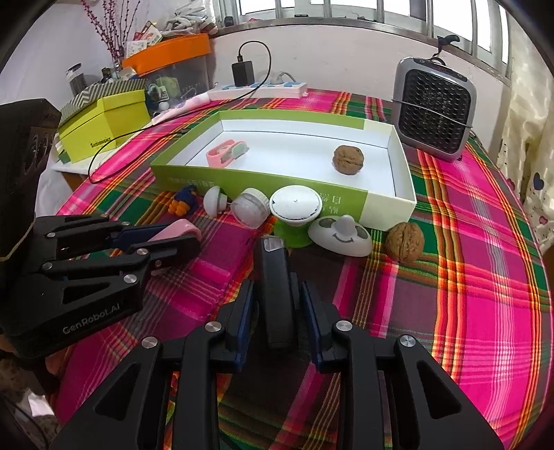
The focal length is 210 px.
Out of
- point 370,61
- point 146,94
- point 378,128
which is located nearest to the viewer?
point 378,128

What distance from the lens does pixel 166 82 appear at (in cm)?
43.4

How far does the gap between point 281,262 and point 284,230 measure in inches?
1.63

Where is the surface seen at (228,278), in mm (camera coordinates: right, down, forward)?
(-32, 31, 139)

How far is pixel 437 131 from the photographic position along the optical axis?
0.192m

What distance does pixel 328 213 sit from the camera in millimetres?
157

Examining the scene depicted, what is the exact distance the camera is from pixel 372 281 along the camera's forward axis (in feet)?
0.420

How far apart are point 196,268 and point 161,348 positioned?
0.087 meters

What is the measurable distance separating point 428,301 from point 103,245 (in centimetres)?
23.3

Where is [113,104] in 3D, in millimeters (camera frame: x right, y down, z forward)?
(-354, -279, 299)

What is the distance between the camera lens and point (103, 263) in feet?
0.274

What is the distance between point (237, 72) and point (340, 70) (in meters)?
0.275

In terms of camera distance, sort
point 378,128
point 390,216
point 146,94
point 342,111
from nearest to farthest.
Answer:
1. point 390,216
2. point 378,128
3. point 342,111
4. point 146,94

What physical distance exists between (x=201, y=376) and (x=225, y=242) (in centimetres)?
11.5

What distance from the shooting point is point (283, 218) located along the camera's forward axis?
0.128 metres

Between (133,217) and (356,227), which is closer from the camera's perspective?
(356,227)

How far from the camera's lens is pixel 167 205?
0.194 m

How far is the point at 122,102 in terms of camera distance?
32.3 centimetres

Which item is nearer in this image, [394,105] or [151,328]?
[151,328]

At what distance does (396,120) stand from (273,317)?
0.281 m

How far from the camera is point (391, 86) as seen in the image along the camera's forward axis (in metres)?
0.405

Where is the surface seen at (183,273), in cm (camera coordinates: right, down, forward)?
(-6.7, 3.0, 14.4)

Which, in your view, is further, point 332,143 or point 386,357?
point 332,143
